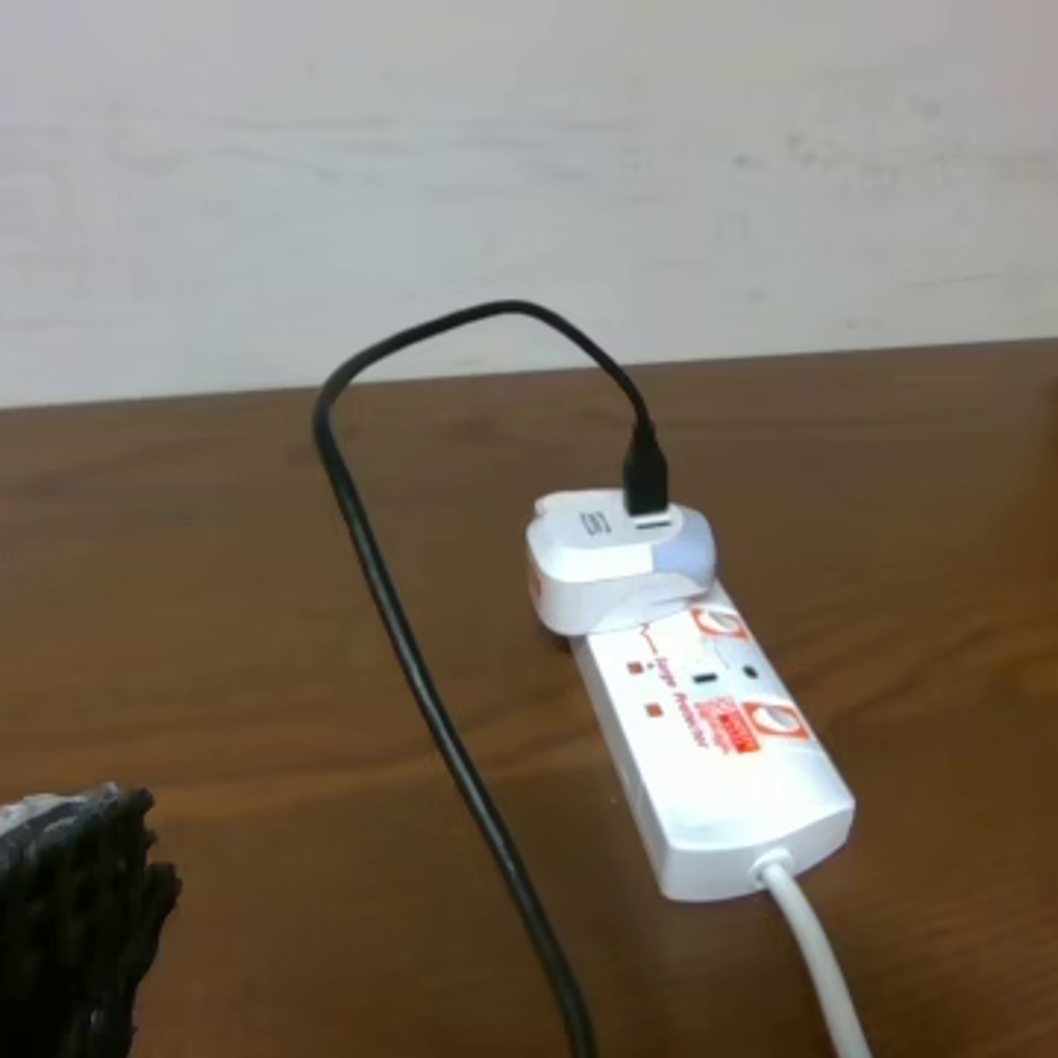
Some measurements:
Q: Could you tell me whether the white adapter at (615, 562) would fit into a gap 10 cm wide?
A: yes
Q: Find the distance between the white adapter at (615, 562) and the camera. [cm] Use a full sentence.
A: Relative to the camera, the white adapter at (615, 562) sits at a depth of 34.9 cm.
